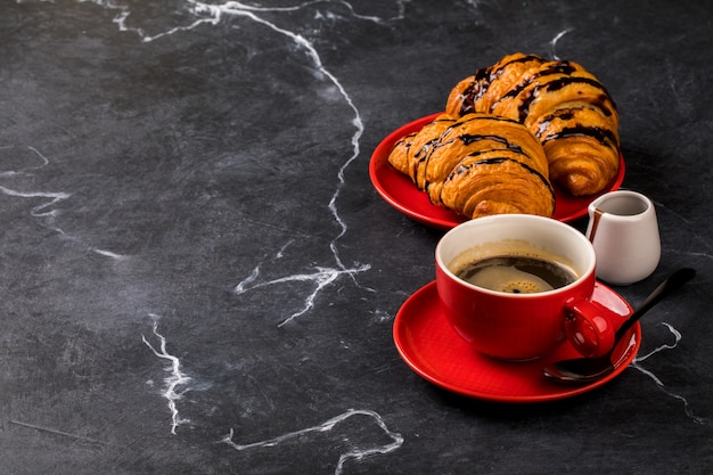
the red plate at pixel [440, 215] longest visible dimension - 16.4 centimeters
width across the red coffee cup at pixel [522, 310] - 10.6 centimeters
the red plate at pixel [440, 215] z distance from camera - 102.2 centimeters
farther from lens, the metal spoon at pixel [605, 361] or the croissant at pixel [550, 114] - the croissant
